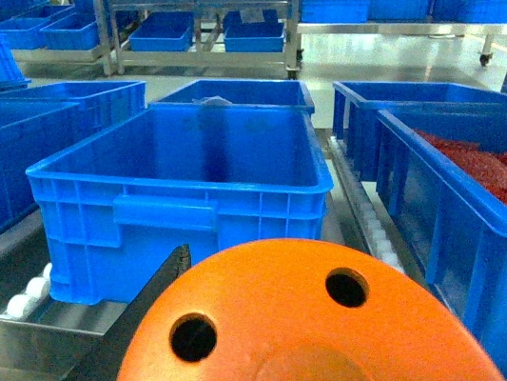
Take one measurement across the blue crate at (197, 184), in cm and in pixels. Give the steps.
Physical span ≈ 35.6 cm
Endpoints: (46, 235), (318, 145)
Span in the image = sqrt((318 - 46)^2 + (235 - 145)^2) = 287 px
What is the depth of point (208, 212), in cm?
36.5
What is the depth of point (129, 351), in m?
0.068
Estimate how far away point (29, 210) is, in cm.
69.2
